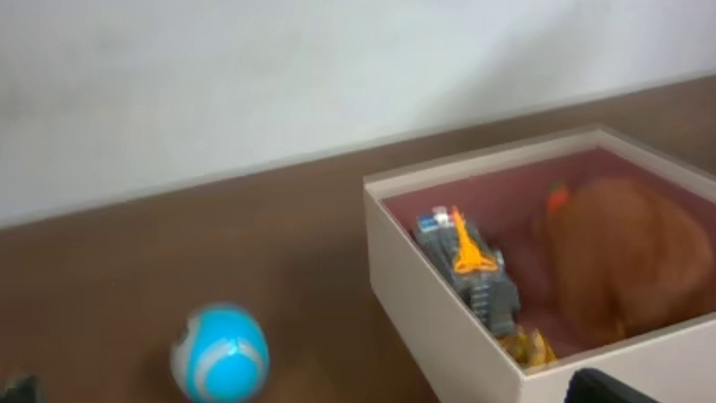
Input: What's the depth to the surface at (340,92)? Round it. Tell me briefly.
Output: About 63 cm from the camera.
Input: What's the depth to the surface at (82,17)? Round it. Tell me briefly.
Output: About 51 cm from the camera.
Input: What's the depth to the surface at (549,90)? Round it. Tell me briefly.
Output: About 72 cm from the camera.
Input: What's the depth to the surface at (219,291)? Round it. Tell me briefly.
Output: About 43 cm from the camera.
